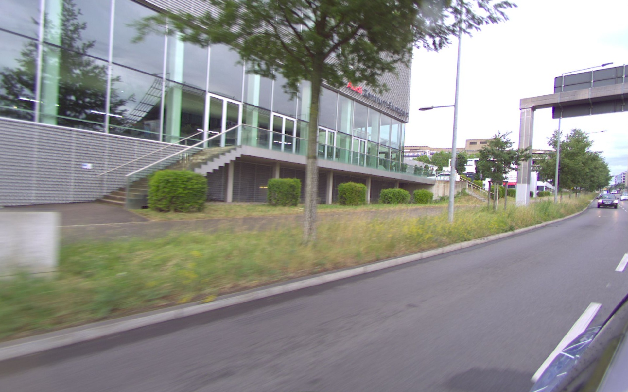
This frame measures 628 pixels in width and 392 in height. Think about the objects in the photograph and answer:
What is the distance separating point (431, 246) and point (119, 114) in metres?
27.4

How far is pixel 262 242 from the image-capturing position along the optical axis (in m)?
7.17

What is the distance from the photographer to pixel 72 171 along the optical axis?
14.0m

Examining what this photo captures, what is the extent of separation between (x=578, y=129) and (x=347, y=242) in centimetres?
4771

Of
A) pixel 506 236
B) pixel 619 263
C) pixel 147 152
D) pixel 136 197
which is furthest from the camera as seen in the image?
pixel 147 152

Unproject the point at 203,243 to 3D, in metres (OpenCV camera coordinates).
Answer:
(-2.18, 1.03, 6.68)

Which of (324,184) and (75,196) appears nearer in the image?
(75,196)

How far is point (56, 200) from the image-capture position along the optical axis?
13646 mm

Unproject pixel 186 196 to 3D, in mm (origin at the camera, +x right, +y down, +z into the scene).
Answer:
(-4524, 159, 11878)

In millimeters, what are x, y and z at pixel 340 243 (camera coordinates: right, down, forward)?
(767, 1214, 8036)

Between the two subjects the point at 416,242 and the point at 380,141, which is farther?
the point at 380,141

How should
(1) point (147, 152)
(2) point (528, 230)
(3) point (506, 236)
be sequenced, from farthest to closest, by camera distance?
(1) point (147, 152) → (2) point (528, 230) → (3) point (506, 236)

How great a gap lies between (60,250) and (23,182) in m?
10.2

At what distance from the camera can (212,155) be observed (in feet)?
50.0

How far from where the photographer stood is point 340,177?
28.4 m

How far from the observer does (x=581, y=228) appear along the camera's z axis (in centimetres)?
1458

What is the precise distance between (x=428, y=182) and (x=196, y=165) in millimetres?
27834

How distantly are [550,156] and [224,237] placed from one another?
118 ft

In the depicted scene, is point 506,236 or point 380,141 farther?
point 380,141

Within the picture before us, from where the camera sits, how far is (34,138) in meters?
13.0

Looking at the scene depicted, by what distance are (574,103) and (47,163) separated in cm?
2839

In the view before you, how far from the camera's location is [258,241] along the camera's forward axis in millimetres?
6653

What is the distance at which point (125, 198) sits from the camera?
475 inches
